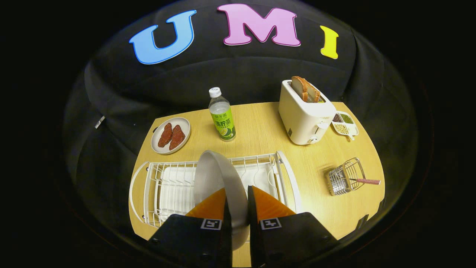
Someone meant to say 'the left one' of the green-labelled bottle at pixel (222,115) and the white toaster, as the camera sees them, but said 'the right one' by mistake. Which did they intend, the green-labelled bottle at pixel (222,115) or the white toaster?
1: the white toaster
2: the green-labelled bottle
2: the green-labelled bottle

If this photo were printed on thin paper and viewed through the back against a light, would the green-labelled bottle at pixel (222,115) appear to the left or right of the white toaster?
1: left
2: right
2: right

